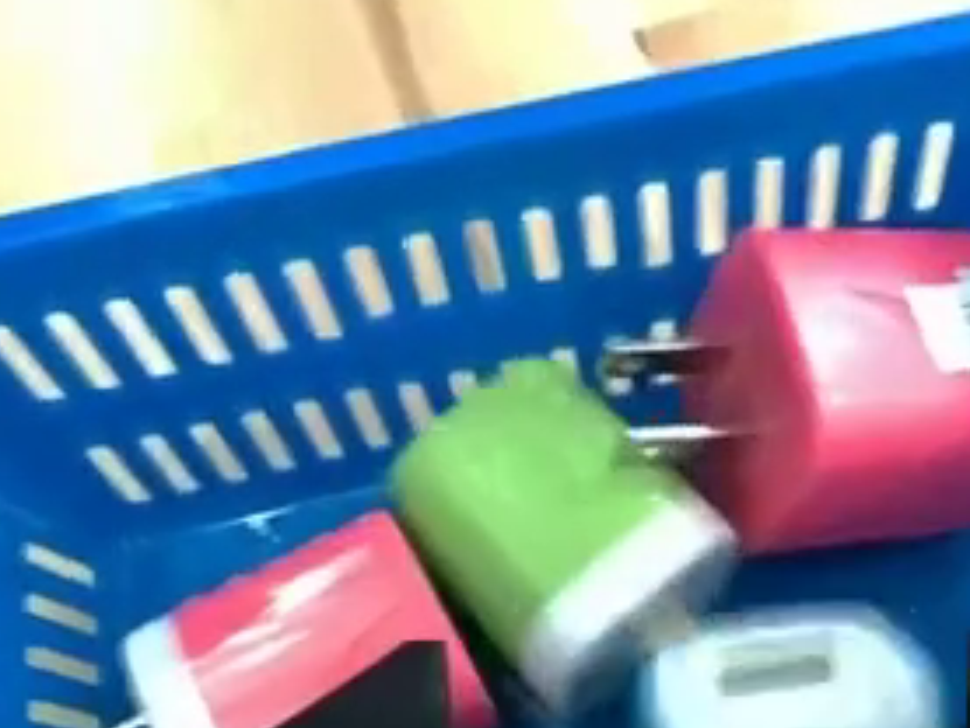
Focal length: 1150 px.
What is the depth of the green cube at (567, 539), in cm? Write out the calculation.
Real size ≈ 3.7 cm
Endpoints: (448, 411), (646, 624)
Apparent size = sqrt((646 - 448)^2 + (624 - 411)^2) = 291 px
Depth = focal length * real size / apparent size = 1150 * 3.7 / 291 = 14.6 cm
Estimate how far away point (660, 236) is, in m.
0.140
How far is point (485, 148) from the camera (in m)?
0.122
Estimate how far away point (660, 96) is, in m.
0.123
